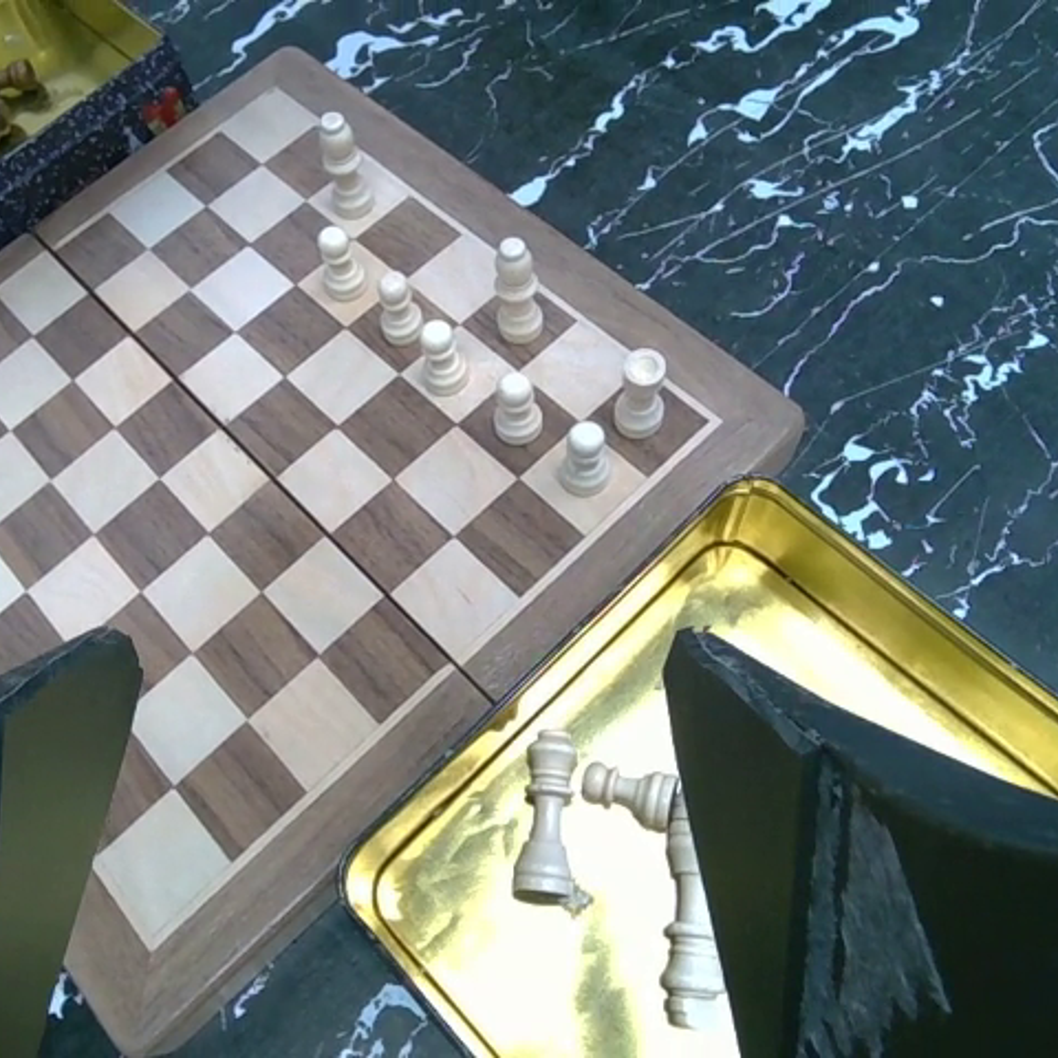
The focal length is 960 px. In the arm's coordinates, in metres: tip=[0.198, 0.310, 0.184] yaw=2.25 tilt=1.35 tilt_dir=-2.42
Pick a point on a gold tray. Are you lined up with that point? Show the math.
Gold tray: at (536, 975)
Spot straight below the gripper: (500, 833)
Offset right in the picture ≈ 0.009 m
Offset up in the picture ≈ -0.040 m
Picture right, in the arm's axes = (cos(yaw), sin(yaw)) = (cos(2.25), sin(2.25)) = (-0.628, 0.778)
Picture up, in the arm's axes = (-sin(yaw), cos(yaw)) = (-0.778, -0.628)
Move = offset right × picture right + offset up × picture up = 0.009 × (-0.628, 0.778) + (-0.040) × (-0.778, -0.628) = (0.025, 0.032) m
Goal = tip + move = (0.198, 0.310) + (0.025, 0.032) = (0.223, 0.342) m
Distance to move = √(0.025² + 0.032²) = 0.041 m
Lined up (within 0.02 m)? 0.041 ≥ 0.02, so no
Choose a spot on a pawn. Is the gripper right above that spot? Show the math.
Pawn: at (583, 463)
Spot straight below the gripper: (500, 833)
Offset right in the picture ≈ 0.034 m
Offset up in the picture ≈ 0.105 m
Picture right, in the arm's axes = (cos(yaw), sin(yaw)) = (cos(2.25), sin(2.25)) = (-0.628, 0.778)
Picture up, in the arm's axes = (-sin(yaw), cos(yaw)) = (-0.778, -0.628)
Move = offset right × picture right + offset up × picture up = 0.034 × (-0.628, 0.778) + 0.105 × (-0.778, -0.628) = (-0.103, -0.039) m
Goal = tip + move = (0.198, 0.310) + (-0.103, -0.039) = (0.095, 0.271) m
Distance to move = √((-0.103)² + (-0.039)²) = 0.110 m
Lined up (within 0.02 m)? 0.110 ≥ 0.02, so no
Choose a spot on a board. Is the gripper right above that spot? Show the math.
Board: at (142, 450)
Spot straight below the gripper: (500, 833)
Offset right in the picture ≈ -0.122 m
Offset up in the picture ≈ 0.133 m
Picture right, in the arm's axes = (cos(yaw), sin(yaw)) = (cos(2.25), sin(2.25)) = (-0.628, 0.778)
Picture up, in the arm's axes = (-sin(yaw), cos(yaw)) = (-0.778, -0.628)
Move = offset right × picture right + offset up × picture up = -0.122 × (-0.628, 0.778) + 0.133 × (-0.778, -0.628) = (-0.027, -0.178) m
Goal = tip + move = (0.198, 0.310) + (-0.027, -0.178) = (0.171, 0.132) m
Distance to move = √((-0.027)² + (-0.178)²) = 0.180 m
Lined up (within 0.02 m)? 0.180 ≥ 0.02, so no
